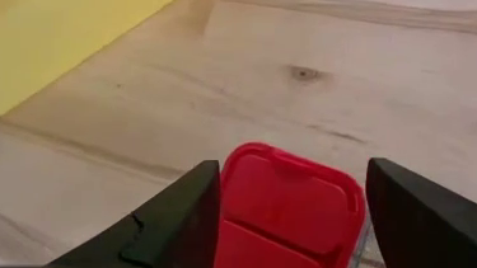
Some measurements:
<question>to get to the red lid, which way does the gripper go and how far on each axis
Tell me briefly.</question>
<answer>Travel 0.2 cm to the left, 1.9 cm down and 0.9 cm forward.</answer>
